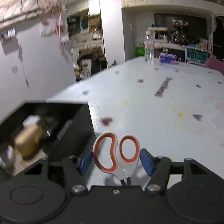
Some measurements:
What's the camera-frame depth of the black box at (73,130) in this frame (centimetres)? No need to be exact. ~19 cm
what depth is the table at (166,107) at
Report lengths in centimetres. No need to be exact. ~33 cm
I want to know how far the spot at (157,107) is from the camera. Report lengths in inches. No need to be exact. ~13 in
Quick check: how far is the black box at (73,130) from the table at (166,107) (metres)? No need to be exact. ~0.25 m
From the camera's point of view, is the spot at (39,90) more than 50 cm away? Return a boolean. True
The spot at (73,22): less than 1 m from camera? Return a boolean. False
